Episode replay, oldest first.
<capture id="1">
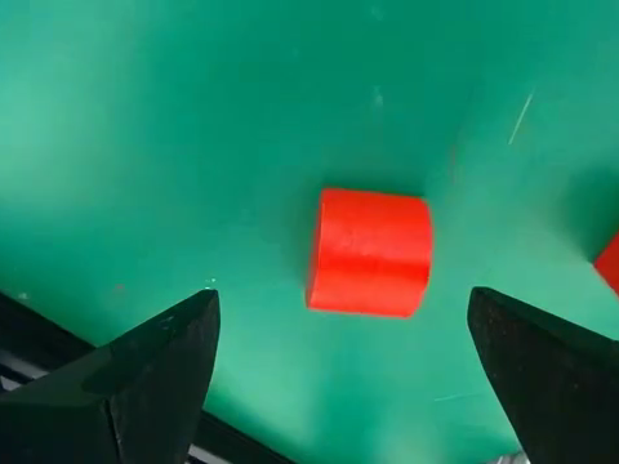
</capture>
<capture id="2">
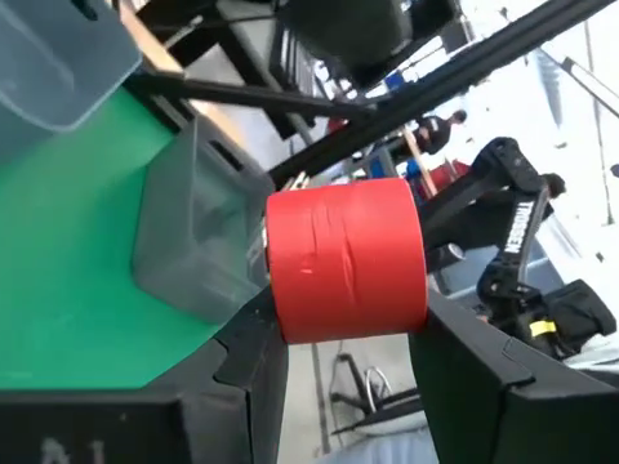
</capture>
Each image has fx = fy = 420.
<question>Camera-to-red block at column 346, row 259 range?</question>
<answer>~8.3 cm.</answer>
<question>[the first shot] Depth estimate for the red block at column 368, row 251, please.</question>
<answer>~10.4 cm.</answer>
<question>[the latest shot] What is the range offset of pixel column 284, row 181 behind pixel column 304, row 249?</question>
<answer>~50.7 cm.</answer>
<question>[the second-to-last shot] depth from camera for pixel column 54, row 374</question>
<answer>~6.2 cm.</answer>
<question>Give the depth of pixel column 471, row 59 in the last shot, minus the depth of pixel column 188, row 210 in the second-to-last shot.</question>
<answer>41.0 cm.</answer>
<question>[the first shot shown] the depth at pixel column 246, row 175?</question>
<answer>~11.2 cm.</answer>
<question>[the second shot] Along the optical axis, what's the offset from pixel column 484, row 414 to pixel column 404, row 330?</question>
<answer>~2.6 cm.</answer>
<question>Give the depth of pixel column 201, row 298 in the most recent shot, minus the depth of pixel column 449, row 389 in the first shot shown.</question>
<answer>20.6 cm.</answer>
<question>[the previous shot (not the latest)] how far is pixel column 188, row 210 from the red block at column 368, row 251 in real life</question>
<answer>~5.2 cm.</answer>
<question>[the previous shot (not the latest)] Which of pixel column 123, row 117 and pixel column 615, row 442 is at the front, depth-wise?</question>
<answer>Pixel column 615, row 442.</answer>
